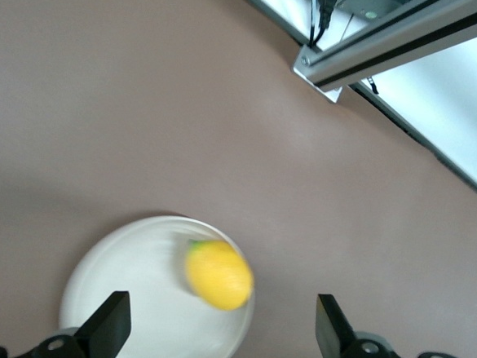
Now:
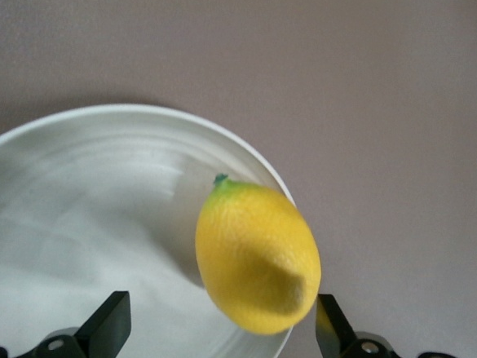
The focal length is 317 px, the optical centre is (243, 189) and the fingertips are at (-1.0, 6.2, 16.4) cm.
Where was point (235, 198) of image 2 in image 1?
[199, 250]
